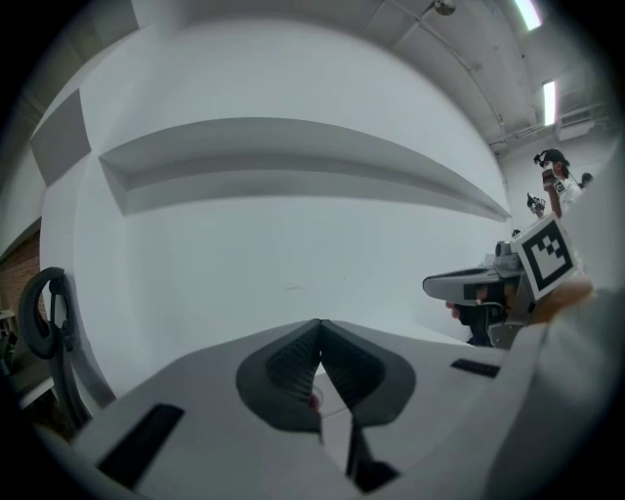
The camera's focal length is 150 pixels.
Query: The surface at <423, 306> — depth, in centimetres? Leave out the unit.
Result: 62.0
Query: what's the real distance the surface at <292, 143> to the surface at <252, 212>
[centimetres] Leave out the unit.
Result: 23.9
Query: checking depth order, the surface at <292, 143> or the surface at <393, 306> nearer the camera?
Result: surface at <292, 143>
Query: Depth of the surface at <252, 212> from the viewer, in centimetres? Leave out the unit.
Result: 40.6
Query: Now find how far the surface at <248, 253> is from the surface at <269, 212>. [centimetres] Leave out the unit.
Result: 13.5
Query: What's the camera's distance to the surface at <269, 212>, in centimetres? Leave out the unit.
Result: 42.1
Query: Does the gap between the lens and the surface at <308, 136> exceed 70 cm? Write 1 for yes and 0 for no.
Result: 0
